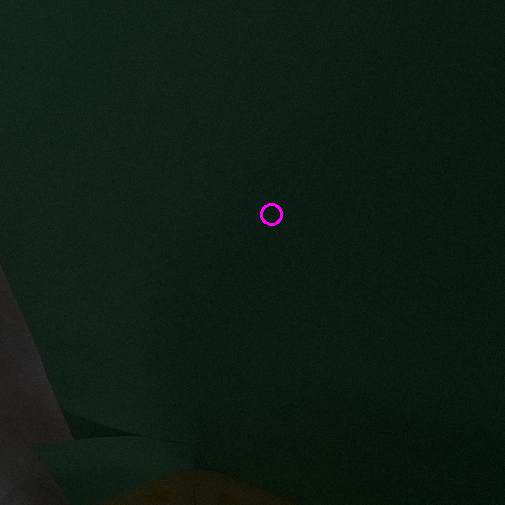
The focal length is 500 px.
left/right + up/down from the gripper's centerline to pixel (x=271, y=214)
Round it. Right: 1 centimetre / up: 6 centimetres
